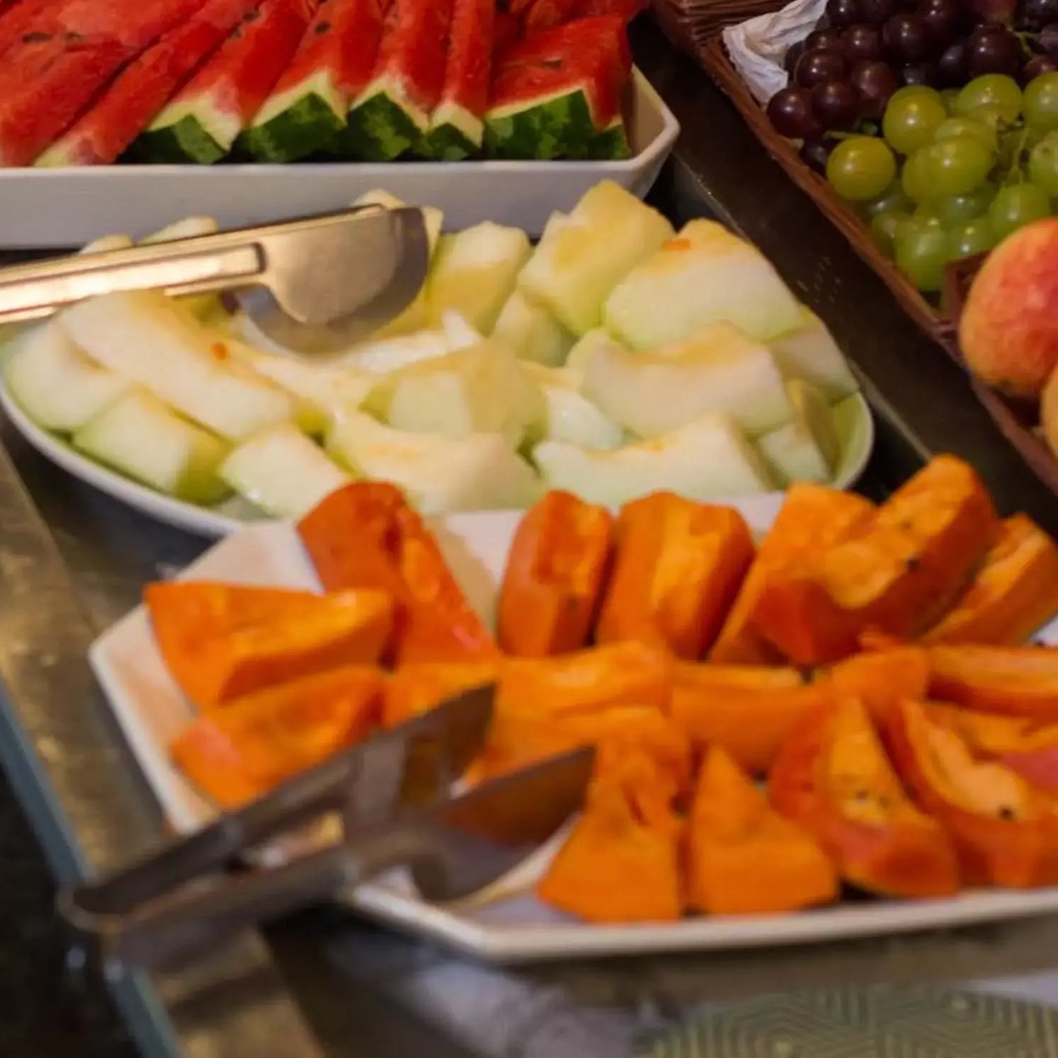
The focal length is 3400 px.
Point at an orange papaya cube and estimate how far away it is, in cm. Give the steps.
Position in the image: (260, 634)
Opposite edges: (156, 638), (388, 627)
Apparent size = sqrt((388 - 156)^2 + (638 - 627)^2) = 232 px
Real size ≈ 7.4 cm
Depth = focal length * real size / apparent size = 3400 * 7.4 / 232 = 108.4 cm
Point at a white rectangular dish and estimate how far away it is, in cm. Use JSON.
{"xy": [186, 189], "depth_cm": 128.4}
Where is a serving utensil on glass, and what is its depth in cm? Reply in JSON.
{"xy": [252, 260], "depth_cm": 121.9}
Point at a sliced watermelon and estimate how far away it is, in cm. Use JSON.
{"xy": [45, 63], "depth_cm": 128.7}
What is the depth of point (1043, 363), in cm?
122.7
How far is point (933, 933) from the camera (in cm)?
106.0
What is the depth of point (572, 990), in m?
1.04
